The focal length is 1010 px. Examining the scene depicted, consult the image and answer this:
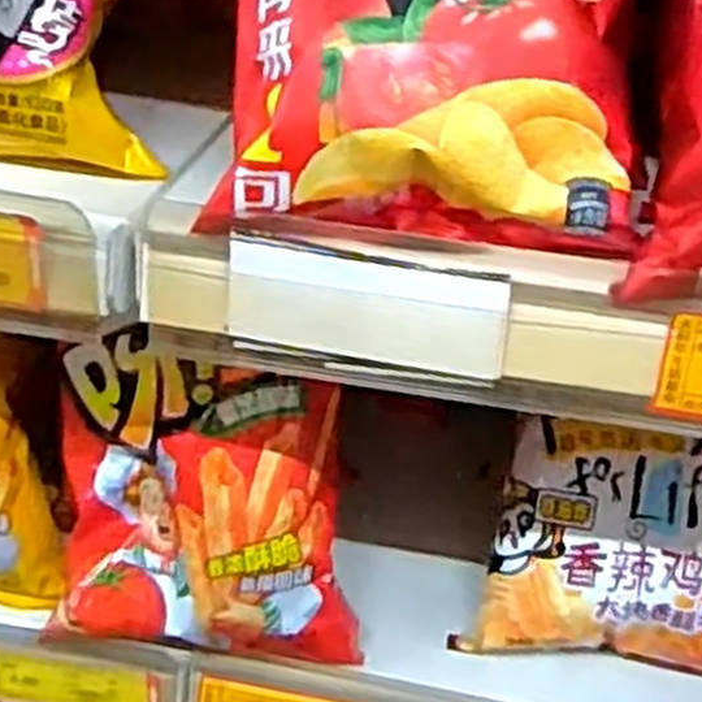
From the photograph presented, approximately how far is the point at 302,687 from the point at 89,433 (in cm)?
16.8

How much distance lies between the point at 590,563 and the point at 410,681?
0.11 meters

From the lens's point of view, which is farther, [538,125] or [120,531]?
[120,531]

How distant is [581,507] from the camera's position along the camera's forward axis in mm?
498

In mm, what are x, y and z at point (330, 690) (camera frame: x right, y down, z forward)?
(-10, 173, 505)

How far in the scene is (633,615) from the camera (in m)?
0.49

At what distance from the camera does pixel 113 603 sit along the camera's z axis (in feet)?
1.65

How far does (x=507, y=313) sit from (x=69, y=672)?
336 mm

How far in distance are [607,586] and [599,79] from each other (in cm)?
25.2

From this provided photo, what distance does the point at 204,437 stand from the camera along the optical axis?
1.549ft

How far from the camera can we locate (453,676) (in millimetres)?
510

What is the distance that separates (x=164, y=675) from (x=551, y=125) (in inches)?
13.59

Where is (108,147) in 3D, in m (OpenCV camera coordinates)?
(-0.095, -0.080, 0.410)

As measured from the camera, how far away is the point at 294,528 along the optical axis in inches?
18.78

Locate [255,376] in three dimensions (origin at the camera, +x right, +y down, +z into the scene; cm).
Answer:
(-4.4, 1.2, 47.4)

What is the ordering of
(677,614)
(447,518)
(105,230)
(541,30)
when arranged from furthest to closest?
(447,518) > (677,614) > (105,230) > (541,30)

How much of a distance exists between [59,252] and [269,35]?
0.11 m

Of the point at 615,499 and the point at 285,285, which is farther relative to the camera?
the point at 615,499

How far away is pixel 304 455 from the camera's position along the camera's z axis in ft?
1.57

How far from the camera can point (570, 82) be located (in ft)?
1.15

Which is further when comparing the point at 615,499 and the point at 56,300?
the point at 615,499

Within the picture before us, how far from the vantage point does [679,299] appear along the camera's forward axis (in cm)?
34.3

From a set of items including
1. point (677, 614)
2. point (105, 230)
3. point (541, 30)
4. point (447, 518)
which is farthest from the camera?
point (447, 518)
